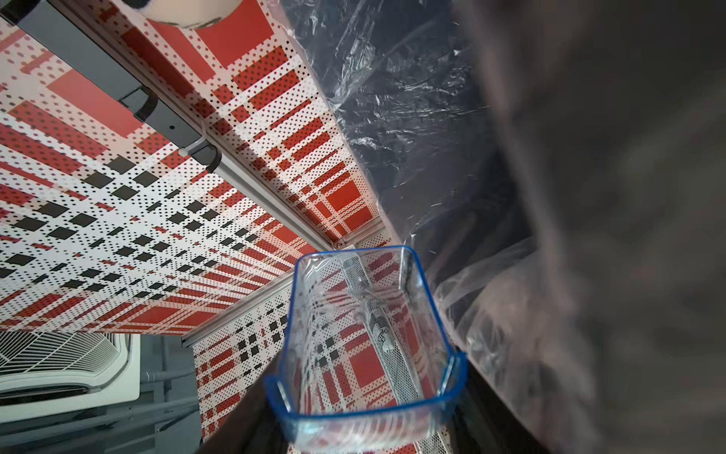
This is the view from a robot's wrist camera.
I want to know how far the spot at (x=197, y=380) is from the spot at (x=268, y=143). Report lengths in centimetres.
67.0 cm.
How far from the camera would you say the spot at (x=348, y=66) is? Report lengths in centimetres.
18.3 cm.
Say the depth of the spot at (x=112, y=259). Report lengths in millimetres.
417 mm.
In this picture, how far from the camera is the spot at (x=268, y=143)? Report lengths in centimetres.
40.2 cm.
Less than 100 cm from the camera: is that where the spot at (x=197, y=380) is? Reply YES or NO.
YES.
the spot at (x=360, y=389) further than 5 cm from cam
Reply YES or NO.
YES.
